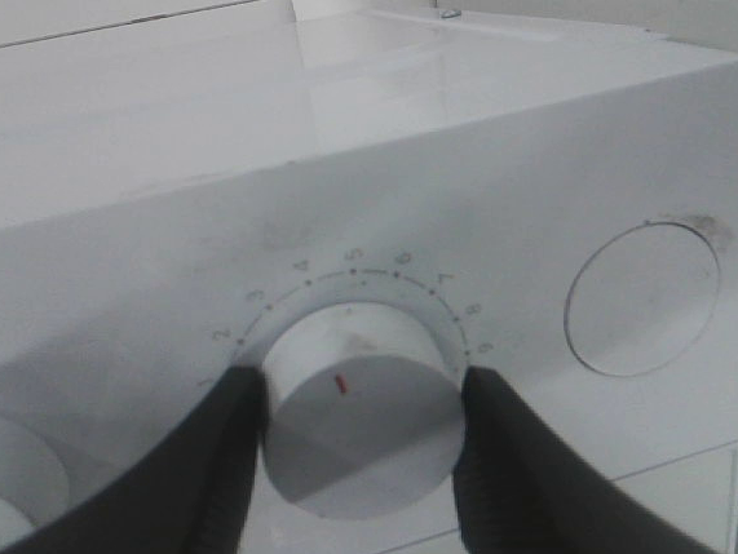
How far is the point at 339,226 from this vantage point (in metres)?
0.113

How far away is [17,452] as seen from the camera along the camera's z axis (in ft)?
0.357

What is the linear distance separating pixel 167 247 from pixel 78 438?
0.040 metres

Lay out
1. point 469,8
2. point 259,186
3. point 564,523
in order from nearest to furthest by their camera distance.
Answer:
point 564,523
point 259,186
point 469,8

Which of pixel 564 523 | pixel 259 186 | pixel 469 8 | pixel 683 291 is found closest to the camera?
pixel 564 523

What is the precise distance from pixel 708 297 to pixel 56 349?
12.7 centimetres

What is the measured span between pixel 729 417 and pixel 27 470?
0.146m

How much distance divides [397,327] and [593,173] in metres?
0.047

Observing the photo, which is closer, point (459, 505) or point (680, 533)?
point (680, 533)

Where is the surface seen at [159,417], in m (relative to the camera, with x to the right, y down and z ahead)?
(-0.038, 0.026, 0.119)

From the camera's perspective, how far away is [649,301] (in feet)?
0.439

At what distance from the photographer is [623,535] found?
0.246ft

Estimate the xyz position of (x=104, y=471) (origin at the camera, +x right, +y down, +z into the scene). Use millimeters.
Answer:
(-49, 36, 121)

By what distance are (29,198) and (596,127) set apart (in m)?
0.101

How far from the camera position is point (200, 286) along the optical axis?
0.365 feet

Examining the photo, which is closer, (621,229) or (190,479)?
(190,479)

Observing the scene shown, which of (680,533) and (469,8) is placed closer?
(680,533)

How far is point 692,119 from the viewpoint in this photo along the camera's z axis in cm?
12.0

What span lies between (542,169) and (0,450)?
0.340 ft

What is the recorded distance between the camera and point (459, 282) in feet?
0.400

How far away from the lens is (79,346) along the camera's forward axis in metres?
0.111

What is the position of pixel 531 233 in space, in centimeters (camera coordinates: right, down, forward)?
(3.0, -0.8, 12.1)

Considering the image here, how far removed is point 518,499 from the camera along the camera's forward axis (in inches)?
3.54
